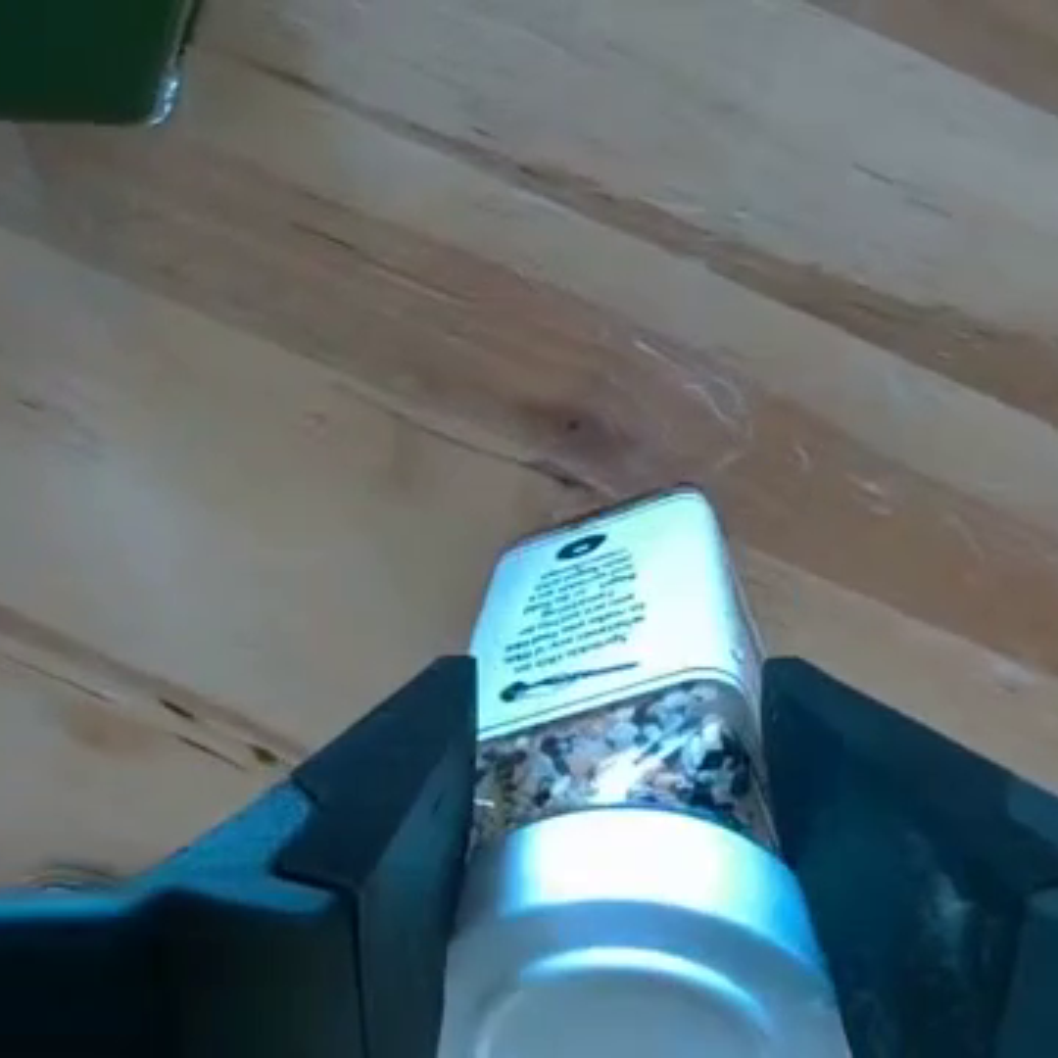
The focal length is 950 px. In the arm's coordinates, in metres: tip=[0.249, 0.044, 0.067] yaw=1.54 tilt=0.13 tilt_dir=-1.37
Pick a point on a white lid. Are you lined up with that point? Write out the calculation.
White lid: at (642, 936)
Where the gripper would land: (627, 694)
Error right in the picture ≈ 0.003 m
Error up in the picture ≈ -0.010 m
Picture right, in the arm's axes = (cos(yaw), sin(yaw)) = (cos(1.54), sin(1.54)) = (0.031, 1.000)
Picture up, in the arm's axes = (-sin(yaw), cos(yaw)) = (-1.000, 0.031)
Move = error right × picture right + error up × picture up = 0.003 × (0.031, 1.000) + (-0.010) × (-1.000, 0.031) = (0.010, 0.003) m
Goal = tip + move = (0.249, 0.044) + (0.010, 0.003) = (0.259, 0.047) m
Distance to move = √(0.010² + 0.003²) = 0.010 m
Lined up (within 0.02 m)? 0.010 < 0.02, so yes
